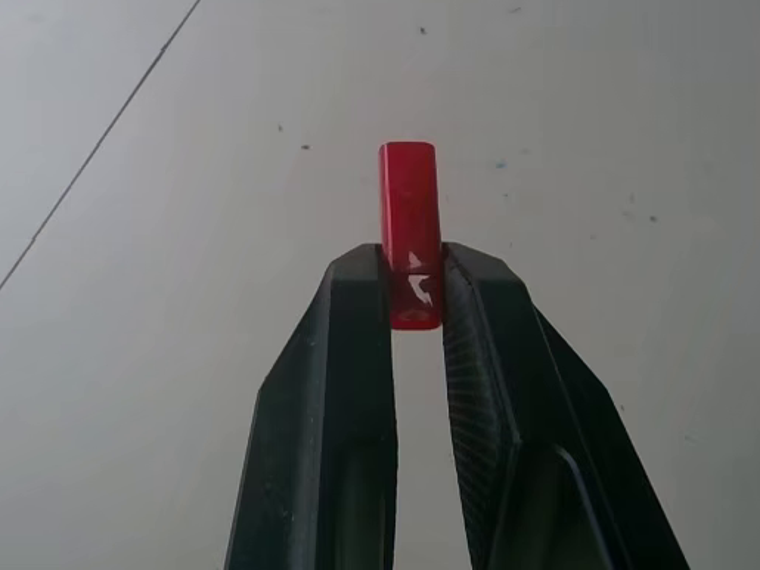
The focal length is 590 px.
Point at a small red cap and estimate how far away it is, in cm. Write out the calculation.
Pixel: (410, 229)
Opposite edges: (408, 141), (414, 329)
Size in the image = sqrt((414 - 408)^2 + (329 - 141)^2) = 188 px
Real size ≈ 3.4 cm
Distance = focal length * real size / size in the image = 590 * 3.4 / 188 = 10.7 cm
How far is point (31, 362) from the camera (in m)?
0.206
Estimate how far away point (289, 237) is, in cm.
20.7
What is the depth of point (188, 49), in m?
0.307
